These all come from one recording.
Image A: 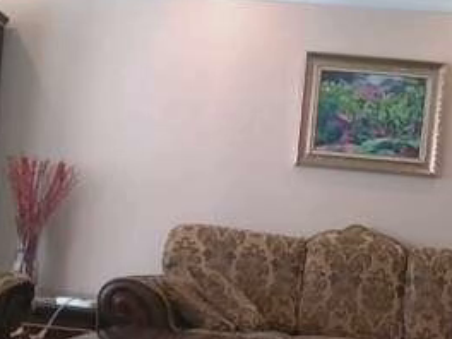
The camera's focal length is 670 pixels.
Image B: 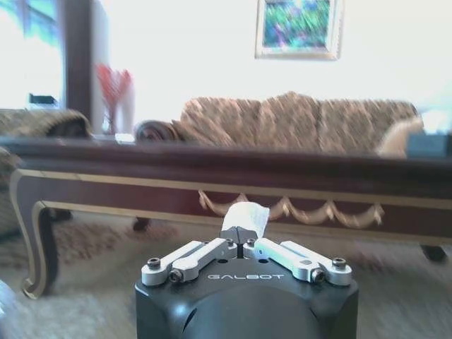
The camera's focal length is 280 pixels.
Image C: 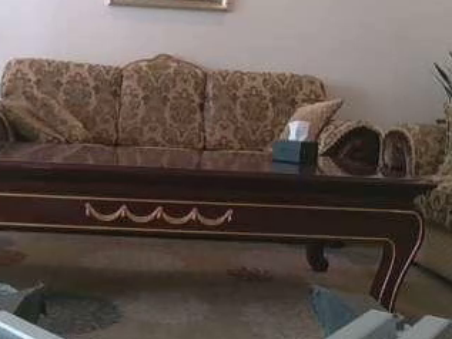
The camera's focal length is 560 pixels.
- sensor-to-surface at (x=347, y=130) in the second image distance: 227 centimetres
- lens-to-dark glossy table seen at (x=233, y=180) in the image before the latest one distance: 71 centimetres
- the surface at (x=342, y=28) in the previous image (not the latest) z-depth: 252 centimetres
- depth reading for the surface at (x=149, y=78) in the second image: 291 centimetres
